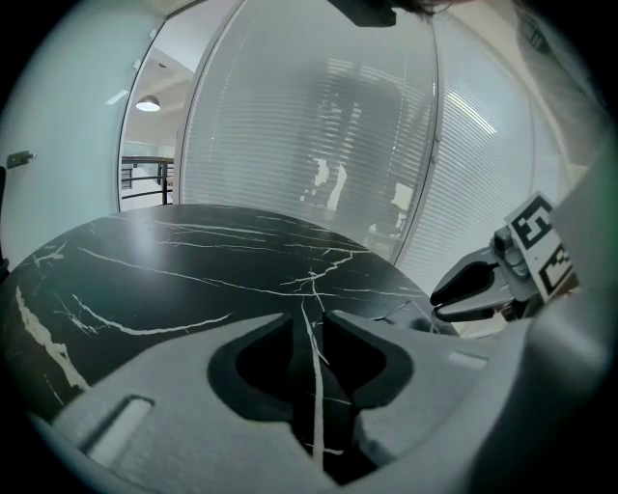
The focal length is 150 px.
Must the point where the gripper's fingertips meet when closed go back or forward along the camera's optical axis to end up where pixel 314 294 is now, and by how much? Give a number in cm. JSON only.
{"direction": "forward", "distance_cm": 7.1}

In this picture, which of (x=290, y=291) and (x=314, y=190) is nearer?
(x=290, y=291)

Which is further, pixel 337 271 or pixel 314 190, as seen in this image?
pixel 314 190

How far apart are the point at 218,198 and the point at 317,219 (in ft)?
1.463

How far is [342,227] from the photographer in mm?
586

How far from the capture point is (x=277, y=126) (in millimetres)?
456

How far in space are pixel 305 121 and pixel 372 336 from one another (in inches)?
25.13

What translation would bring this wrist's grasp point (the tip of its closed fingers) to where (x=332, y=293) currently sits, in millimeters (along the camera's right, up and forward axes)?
(23, -12, 81)

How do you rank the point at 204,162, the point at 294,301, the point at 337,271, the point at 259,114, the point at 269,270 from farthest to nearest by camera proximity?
the point at 204,162 > the point at 259,114 > the point at 337,271 > the point at 269,270 > the point at 294,301

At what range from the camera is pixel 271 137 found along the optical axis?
1.551ft

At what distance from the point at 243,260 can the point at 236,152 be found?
0.530 meters

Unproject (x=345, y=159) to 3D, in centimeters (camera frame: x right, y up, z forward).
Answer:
(13.3, 32.1, 49.0)

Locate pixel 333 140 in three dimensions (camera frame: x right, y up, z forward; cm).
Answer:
(8.9, 39.0, 46.6)

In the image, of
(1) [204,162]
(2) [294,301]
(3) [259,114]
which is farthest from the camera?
(1) [204,162]

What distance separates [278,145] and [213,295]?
55.7 centimetres

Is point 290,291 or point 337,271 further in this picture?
point 337,271

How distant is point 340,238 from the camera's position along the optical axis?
41.9cm

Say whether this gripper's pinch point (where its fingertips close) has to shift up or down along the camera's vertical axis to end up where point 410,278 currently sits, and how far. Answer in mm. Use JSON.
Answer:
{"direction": "down", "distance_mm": 114}

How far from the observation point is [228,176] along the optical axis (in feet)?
1.747

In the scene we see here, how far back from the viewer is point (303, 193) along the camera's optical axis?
54.7cm

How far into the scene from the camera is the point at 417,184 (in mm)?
496

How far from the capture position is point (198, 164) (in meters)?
0.514

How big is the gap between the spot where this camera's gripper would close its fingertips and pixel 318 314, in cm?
4.9

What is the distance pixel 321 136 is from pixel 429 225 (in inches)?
23.32

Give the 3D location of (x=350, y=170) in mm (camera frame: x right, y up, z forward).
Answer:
(153, 285, 504)

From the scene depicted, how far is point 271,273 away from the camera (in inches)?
7.93

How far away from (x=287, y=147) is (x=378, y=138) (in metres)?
0.347
